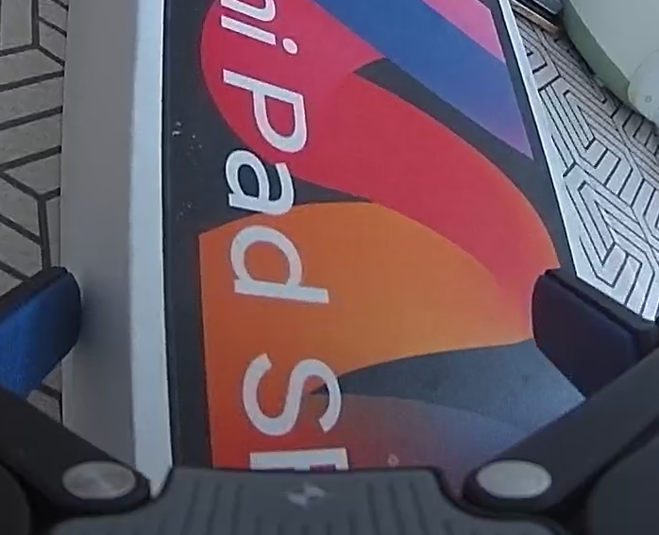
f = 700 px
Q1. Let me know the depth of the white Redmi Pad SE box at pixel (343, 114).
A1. Roughly 17.8 cm from the viewpoint.

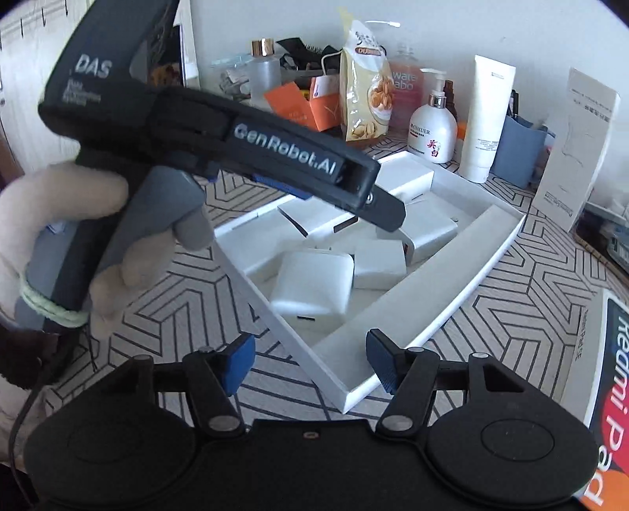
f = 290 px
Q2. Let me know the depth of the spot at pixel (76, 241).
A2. Roughly 10.1 cm from the viewpoint.

